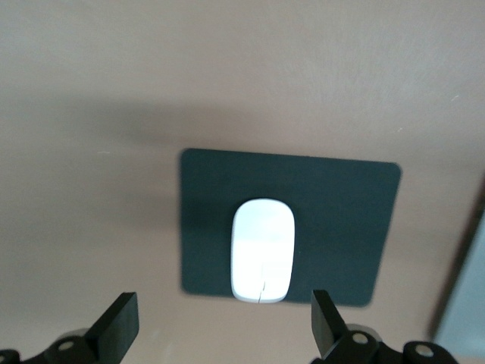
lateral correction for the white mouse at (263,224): Right.
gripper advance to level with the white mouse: 122 mm.
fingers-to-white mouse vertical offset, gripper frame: 14 mm up.
